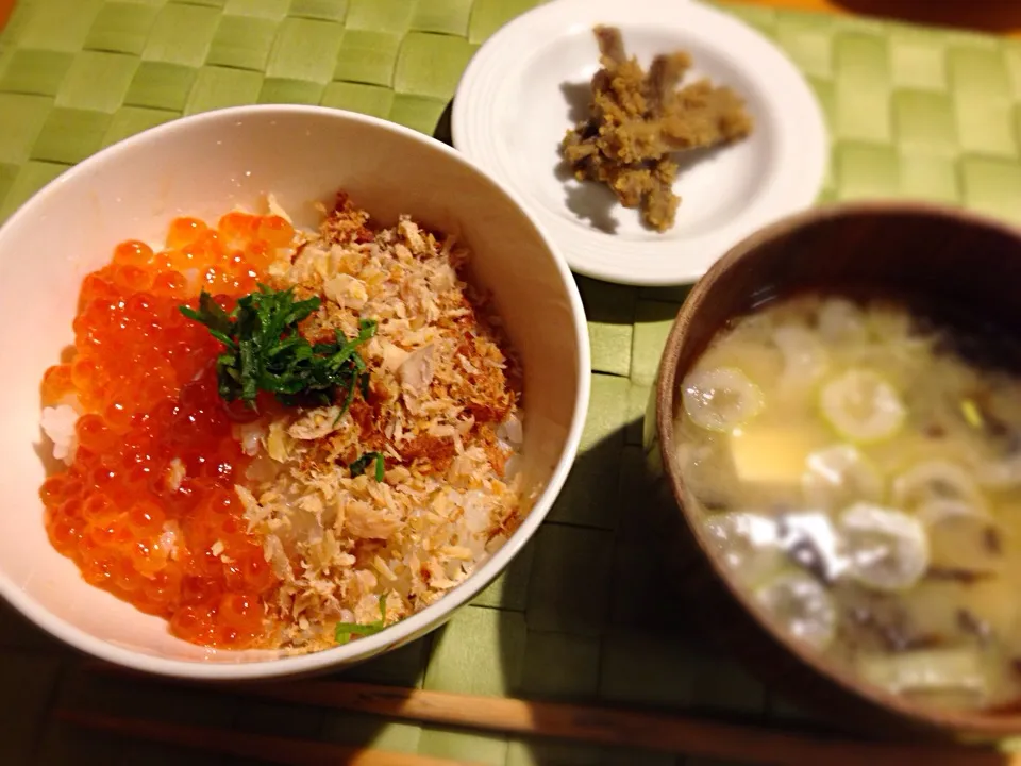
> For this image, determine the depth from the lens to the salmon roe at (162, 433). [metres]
approx. 0.233 m
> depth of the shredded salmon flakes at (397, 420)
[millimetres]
approx. 239 mm
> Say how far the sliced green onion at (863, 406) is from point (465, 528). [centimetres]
approx. 9.4 cm
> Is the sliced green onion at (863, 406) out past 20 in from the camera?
no
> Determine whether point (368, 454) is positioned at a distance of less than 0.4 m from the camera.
yes
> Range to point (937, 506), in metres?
approx. 0.220 m
